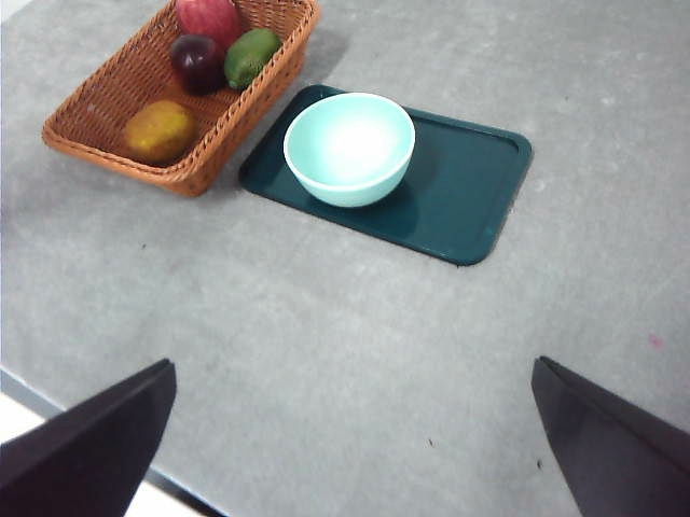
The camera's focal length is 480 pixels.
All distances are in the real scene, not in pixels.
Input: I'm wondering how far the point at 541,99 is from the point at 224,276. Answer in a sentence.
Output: The actual distance between the point at 224,276 and the point at 541,99 is close to 376 mm.
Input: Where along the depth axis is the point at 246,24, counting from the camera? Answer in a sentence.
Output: The estimated depth of the point at 246,24 from the camera is 602 mm.
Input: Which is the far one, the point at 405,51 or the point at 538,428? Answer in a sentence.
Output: In this photo, of the point at 405,51 and the point at 538,428, the more distant one is the point at 405,51.
